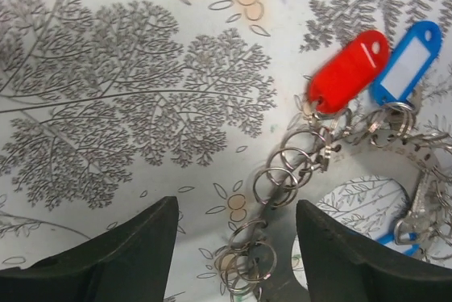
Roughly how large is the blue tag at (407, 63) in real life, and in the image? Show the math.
True span ≈ 4.8 cm
Edges: (381, 104), (435, 23)
Span in pixels = √((435 - 381)² + (104 - 23)²) = 97 px
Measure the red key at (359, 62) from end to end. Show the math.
True span ≈ 4.6 cm
Edges: (318, 101), (385, 38)
Span in pixels = √((385 - 318)² + (101 - 38)²) = 92 px
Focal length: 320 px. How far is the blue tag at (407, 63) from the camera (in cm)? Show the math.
Distance = focal length × true span / span in pixels = 320 × 4.8 / 97 = 15.8 cm
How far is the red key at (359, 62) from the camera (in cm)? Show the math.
Distance = focal length × true span / span in pixels = 320 × 4.6 / 92 = 16.0 cm
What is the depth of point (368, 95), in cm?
16.5
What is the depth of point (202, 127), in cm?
14.4
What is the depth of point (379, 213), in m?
0.20
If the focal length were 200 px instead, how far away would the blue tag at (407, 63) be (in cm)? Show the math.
Distance = focal length × true span / span in pixels = 200 × 4.8 / 97 = 9.9 cm
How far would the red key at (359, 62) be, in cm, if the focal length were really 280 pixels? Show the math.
Distance = focal length × true span / span in pixels = 280 × 4.6 / 92 = 14.0 cm
